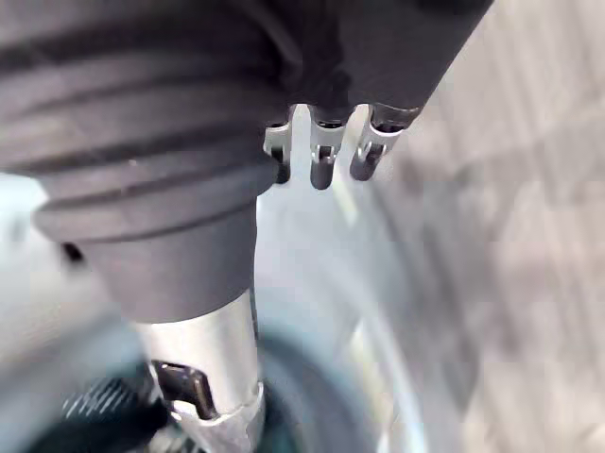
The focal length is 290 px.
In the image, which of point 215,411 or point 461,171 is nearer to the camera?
point 215,411

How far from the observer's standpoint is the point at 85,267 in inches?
7.57

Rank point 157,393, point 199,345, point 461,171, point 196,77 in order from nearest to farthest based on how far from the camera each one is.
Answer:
point 196,77, point 199,345, point 157,393, point 461,171

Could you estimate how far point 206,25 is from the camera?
4.3cm

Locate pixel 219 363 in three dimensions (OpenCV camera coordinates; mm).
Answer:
(-19, 32, 71)

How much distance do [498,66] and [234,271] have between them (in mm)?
435

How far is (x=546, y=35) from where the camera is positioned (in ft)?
1.031

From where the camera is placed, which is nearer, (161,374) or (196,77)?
(196,77)

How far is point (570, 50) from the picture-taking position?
31.0 cm

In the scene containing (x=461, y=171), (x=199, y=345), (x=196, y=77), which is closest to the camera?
(x=196, y=77)

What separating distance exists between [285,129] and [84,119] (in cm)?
9.9

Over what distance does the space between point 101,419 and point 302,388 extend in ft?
0.564

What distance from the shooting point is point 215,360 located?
7.0 centimetres

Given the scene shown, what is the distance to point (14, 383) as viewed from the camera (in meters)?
0.137

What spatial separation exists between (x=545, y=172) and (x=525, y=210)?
0.052 metres

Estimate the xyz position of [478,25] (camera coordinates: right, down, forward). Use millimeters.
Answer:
(218, -251, 338)

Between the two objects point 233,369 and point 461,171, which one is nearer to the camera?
point 233,369

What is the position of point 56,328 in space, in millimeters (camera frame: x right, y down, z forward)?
(-139, 54, 165)

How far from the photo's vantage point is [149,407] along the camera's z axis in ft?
0.325

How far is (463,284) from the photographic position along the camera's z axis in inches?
17.24

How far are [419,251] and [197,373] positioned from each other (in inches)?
17.25

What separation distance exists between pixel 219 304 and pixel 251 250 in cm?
1.4

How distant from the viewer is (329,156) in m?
0.168
